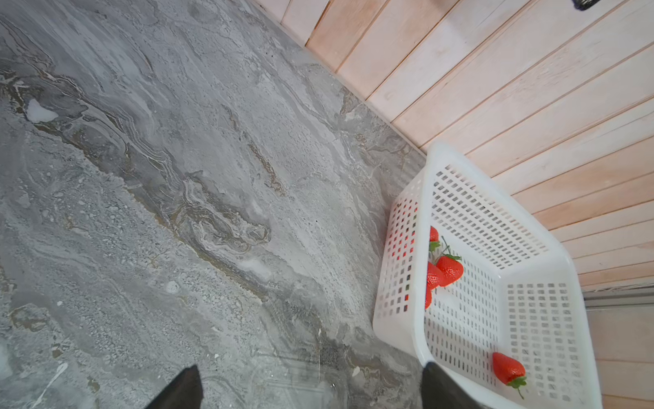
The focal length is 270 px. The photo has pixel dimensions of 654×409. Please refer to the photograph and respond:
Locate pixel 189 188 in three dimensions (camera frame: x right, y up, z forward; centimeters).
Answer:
(-14.1, 1.5, 27.3)

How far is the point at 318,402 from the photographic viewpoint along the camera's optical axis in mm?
269

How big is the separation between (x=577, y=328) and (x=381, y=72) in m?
0.456

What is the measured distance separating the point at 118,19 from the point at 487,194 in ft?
1.612

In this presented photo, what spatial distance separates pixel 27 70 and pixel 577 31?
604 mm

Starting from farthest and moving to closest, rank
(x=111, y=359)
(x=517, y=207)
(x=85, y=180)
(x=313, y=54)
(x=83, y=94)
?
(x=313, y=54) > (x=517, y=207) > (x=83, y=94) > (x=85, y=180) > (x=111, y=359)

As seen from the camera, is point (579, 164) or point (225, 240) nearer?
point (225, 240)

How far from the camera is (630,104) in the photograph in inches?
16.60

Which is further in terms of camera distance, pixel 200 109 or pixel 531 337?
pixel 531 337

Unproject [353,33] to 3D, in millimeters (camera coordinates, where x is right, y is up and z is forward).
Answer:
(40, 246, 442)

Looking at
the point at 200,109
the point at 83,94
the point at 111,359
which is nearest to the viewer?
the point at 111,359

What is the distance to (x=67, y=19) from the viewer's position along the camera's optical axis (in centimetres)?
26.5

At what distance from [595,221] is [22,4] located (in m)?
0.906

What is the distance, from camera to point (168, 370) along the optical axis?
213 mm

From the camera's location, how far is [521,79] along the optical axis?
1.413 ft

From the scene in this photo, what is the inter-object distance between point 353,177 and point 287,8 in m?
0.269

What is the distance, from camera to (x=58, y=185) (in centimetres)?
21.5

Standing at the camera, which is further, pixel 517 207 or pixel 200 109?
pixel 517 207

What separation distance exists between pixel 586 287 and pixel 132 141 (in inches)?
39.40

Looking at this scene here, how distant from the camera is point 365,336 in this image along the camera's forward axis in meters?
0.327

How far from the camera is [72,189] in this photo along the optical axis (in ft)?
0.721

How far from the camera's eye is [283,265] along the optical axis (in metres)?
0.300

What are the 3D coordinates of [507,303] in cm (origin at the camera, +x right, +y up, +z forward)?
(30.0, -15.6, 47.1)
